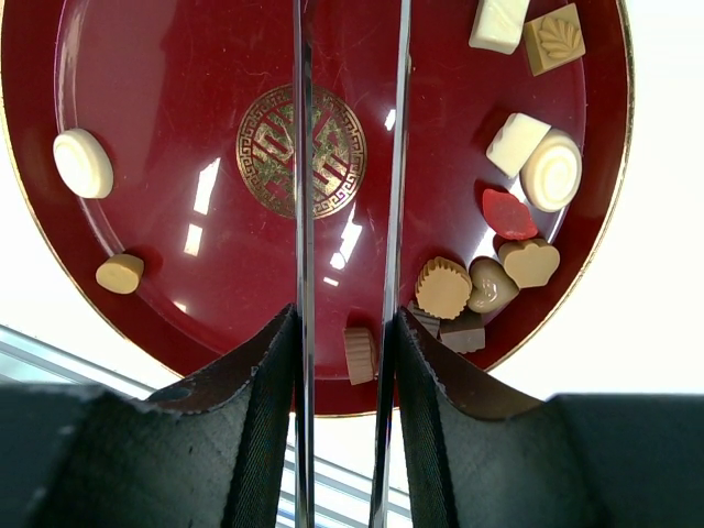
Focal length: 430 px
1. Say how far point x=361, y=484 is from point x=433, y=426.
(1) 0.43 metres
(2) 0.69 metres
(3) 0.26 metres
3
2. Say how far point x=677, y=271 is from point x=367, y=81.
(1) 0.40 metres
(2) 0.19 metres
2
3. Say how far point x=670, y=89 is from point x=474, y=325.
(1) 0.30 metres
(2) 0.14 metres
2
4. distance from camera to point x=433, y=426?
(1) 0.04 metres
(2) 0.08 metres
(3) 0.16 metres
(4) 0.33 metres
2
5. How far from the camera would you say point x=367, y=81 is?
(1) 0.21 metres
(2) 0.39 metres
1
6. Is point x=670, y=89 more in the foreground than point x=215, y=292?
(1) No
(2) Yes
2
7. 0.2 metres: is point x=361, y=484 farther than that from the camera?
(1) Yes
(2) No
1
